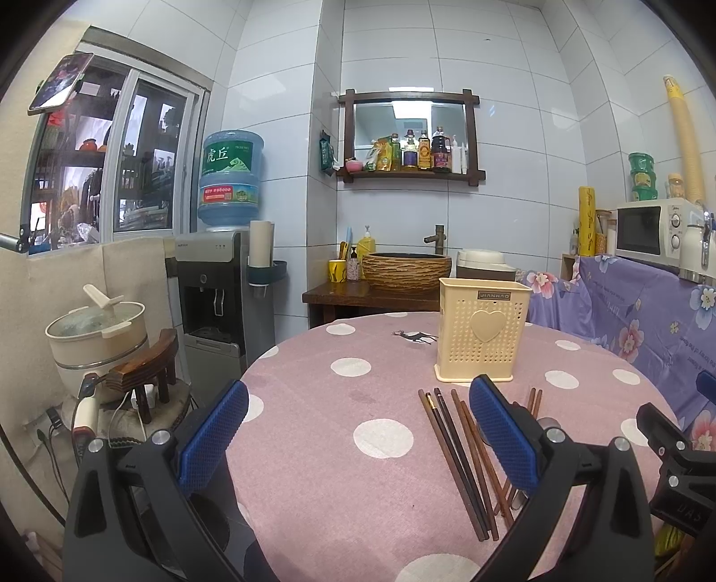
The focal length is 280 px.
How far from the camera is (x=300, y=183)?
3.406 feet

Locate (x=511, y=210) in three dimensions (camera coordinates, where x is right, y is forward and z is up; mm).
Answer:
(809, 1233, 477)

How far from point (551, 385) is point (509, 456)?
0.406 metres

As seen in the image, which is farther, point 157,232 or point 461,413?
point 157,232

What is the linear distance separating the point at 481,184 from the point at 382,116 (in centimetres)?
65.7

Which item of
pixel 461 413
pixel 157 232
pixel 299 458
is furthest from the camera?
pixel 157 232

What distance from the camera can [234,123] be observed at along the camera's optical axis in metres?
1.034

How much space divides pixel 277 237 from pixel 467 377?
95.9 cm

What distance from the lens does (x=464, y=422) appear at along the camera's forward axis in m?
0.297

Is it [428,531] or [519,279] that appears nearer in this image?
[428,531]

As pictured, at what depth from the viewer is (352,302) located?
1032 mm

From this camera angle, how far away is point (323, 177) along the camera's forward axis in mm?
1192

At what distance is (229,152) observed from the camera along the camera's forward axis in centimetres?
82.9

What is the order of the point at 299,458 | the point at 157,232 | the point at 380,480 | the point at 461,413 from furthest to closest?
the point at 157,232 > the point at 461,413 > the point at 299,458 > the point at 380,480

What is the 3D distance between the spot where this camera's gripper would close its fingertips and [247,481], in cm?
18.9

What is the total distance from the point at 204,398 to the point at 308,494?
1.087 metres

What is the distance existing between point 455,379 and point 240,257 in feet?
2.615

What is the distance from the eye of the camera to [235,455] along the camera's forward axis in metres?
0.238

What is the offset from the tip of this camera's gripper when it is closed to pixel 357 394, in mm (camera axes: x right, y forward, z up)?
(-2, 247, -100)

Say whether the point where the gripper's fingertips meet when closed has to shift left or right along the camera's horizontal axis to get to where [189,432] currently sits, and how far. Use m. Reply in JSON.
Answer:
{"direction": "left", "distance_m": 0.052}

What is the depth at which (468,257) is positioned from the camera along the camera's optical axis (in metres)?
0.911

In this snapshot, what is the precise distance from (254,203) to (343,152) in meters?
0.636

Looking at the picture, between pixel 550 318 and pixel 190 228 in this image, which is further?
pixel 190 228

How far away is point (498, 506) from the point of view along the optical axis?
0.551 ft

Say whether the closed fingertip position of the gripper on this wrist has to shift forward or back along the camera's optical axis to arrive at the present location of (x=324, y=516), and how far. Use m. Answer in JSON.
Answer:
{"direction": "forward", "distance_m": 0.046}

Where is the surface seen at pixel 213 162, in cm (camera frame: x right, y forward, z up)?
(-54.3, 83.0, 51.8)

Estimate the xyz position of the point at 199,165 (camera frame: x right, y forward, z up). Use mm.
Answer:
(-714, 972, 606)
